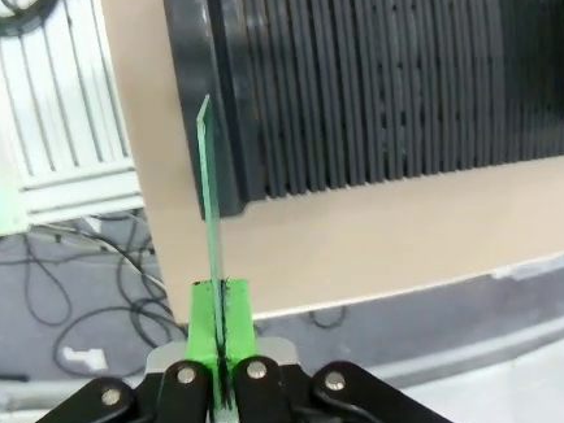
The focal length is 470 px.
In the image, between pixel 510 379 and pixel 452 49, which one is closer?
pixel 452 49

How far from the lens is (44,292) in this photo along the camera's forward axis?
1362 mm

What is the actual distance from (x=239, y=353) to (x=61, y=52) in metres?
0.457

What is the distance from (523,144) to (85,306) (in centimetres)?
137.2

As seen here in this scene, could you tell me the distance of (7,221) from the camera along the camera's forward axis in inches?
19.84

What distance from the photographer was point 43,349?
1444 millimetres

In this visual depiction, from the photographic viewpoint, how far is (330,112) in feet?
1.122

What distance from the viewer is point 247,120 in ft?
1.093

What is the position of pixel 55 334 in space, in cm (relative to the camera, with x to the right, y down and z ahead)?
(-75.7, 42.3, 142.4)

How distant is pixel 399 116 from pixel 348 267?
0.471ft

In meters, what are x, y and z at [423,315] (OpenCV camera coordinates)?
(0.489, 0.362, 1.556)

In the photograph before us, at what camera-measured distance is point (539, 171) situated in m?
0.404

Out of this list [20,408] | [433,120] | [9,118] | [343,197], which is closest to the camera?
[433,120]

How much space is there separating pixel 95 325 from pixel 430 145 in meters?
1.355

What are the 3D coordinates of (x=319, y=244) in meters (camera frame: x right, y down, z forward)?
(0.032, 0.029, 0.403)

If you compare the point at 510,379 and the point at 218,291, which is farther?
the point at 510,379

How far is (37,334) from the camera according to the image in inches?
55.84

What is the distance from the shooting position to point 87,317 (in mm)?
1411

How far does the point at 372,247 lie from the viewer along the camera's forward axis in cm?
41.0

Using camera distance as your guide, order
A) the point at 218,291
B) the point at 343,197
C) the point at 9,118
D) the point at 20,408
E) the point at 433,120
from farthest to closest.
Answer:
the point at 20,408 → the point at 9,118 → the point at 343,197 → the point at 433,120 → the point at 218,291

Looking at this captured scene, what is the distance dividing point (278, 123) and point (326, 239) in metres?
0.115

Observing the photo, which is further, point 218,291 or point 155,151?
point 155,151

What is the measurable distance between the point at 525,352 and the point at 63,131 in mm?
1817
